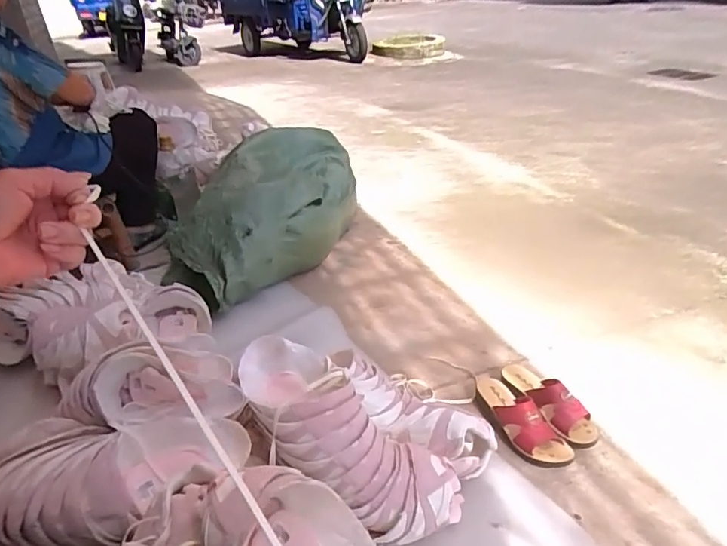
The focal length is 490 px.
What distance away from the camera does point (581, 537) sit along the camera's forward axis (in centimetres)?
81.8

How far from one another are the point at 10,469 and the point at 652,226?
2.125 meters

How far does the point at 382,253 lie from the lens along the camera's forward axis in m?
1.646

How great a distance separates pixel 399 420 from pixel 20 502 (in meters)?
0.567

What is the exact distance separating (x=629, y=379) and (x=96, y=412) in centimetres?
116.0

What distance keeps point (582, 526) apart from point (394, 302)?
713mm

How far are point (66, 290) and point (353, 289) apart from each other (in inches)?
29.70

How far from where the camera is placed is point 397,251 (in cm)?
165.0

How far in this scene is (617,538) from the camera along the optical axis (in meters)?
0.819

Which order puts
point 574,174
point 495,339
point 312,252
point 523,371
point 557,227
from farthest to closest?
point 574,174 > point 557,227 > point 312,252 > point 495,339 > point 523,371

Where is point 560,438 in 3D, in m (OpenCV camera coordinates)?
(0.373, 0.314, 0.952)

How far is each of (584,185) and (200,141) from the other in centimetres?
162.2

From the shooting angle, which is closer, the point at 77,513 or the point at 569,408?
the point at 77,513

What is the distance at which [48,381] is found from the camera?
3.464ft

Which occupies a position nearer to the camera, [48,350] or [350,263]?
[48,350]

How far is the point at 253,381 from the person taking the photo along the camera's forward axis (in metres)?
0.835

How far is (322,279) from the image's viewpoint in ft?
4.955

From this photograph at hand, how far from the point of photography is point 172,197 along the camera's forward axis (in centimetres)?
163.4

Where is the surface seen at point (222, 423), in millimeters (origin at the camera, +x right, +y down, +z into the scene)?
(-216, 229, 747)

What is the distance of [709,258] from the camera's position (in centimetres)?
161.7

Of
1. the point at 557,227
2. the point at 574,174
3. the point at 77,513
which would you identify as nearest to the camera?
the point at 77,513

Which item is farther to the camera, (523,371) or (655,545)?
(523,371)

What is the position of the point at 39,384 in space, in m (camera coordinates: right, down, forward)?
(-0.740, 0.255, 1.102)
